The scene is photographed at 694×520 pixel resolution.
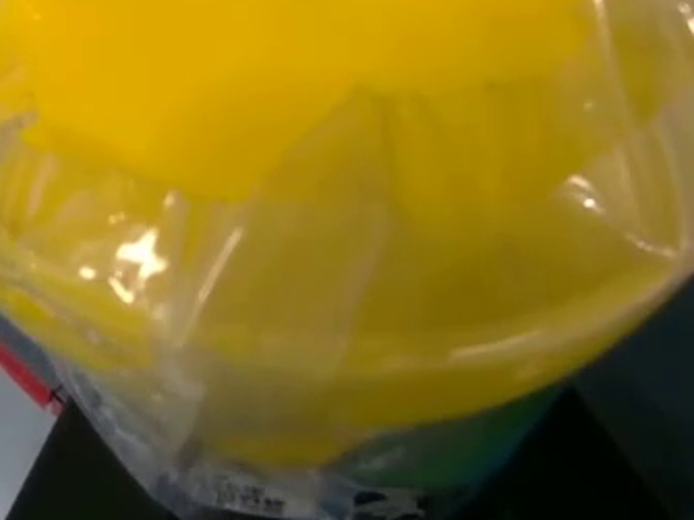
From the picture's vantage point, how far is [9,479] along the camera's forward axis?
111.4 cm

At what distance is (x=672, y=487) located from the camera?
0.812ft

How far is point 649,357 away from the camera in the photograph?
0.27m

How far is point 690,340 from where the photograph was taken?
278 millimetres
